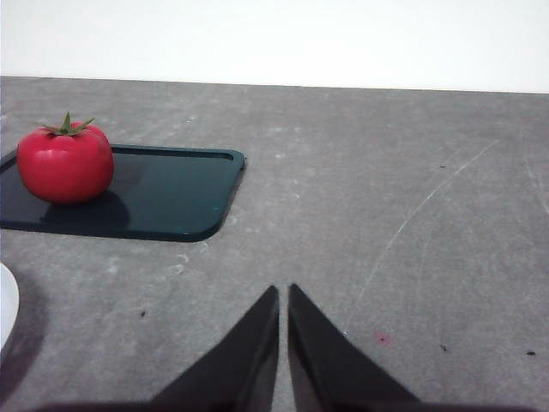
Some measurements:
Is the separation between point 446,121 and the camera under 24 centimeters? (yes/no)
No

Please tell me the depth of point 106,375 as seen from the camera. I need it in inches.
It's roughly 8.8 inches from the lens.

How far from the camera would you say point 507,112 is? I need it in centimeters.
Around 57.5 centimeters.

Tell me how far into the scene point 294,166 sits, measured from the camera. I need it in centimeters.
Point 294,166 sits about 43.2 centimeters away.

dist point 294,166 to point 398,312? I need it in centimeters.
Close to 21.7 centimeters.

